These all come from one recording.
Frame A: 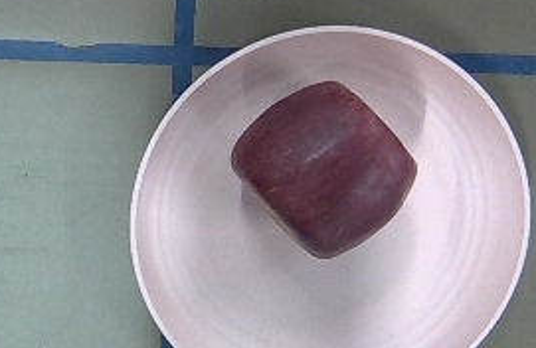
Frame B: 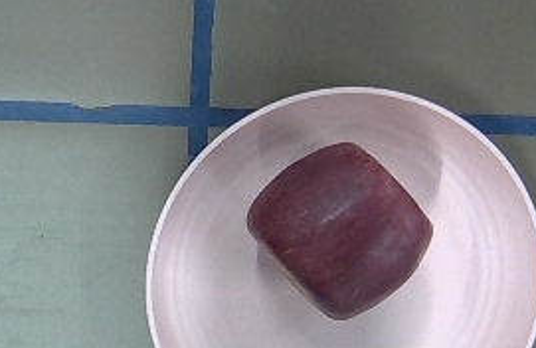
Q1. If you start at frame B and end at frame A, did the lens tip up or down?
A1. down

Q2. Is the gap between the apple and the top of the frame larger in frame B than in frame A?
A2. yes

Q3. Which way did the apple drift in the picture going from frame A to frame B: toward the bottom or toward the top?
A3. toward the bottom

